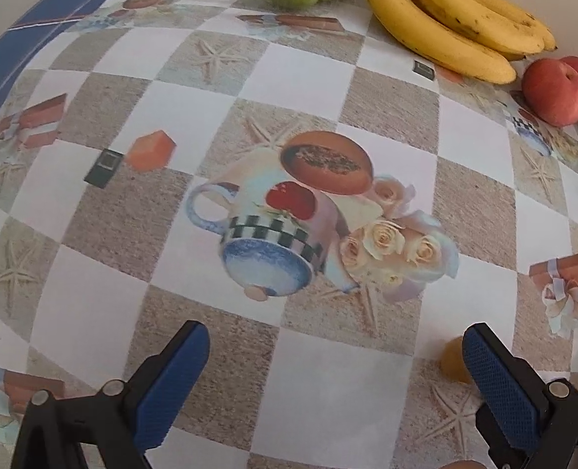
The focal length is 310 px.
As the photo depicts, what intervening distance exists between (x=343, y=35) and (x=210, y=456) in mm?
304

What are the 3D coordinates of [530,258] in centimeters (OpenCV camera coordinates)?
(15.9, 1.6, 15.6)

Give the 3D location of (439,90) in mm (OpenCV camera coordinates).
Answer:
(115, -115, 201)

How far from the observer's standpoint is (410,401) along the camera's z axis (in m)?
0.12

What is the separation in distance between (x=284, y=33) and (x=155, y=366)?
9.56 inches

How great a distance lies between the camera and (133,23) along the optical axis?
8.35 inches

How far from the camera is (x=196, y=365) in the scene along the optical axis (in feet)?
0.33

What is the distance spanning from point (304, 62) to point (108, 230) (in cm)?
17.1

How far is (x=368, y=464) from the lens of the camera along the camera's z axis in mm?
113

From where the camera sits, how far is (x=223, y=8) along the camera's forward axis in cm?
22.9

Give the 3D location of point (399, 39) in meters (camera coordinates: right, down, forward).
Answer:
(0.090, -0.173, 0.215)

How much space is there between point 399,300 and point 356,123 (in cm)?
11.1

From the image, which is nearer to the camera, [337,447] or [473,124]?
[337,447]

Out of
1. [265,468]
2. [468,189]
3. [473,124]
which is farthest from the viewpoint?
[473,124]

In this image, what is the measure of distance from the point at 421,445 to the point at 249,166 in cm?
17.5

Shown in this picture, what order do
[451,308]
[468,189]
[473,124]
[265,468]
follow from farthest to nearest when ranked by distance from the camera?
[473,124] → [468,189] → [451,308] → [265,468]

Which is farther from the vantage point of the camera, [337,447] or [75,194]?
[75,194]

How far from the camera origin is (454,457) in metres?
0.11

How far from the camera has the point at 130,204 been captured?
153 millimetres

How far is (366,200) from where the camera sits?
0.534 feet

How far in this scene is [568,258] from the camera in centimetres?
15.8

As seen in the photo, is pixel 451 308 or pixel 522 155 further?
pixel 522 155

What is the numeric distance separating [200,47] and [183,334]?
0.673 ft
